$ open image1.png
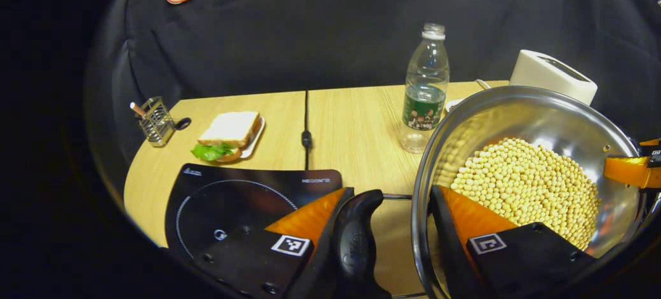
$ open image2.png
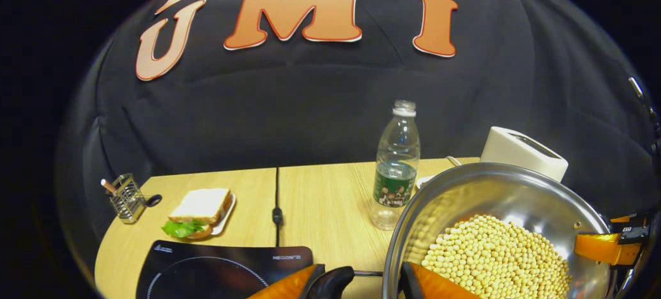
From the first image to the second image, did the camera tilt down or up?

Up.

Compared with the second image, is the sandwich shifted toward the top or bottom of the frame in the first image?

Top.

